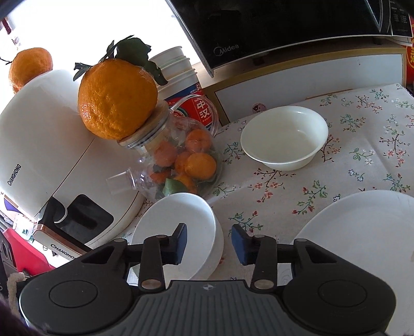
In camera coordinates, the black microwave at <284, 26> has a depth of 8.0 inches.
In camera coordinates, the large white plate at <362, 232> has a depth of 5.0 inches.
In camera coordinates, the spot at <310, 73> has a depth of 11.4 inches.
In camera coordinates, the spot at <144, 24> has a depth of 12.9 inches.
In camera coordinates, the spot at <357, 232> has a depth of 5.1 inches.
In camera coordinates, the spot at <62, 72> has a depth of 8.4 inches.
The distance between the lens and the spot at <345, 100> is 10.5 inches.
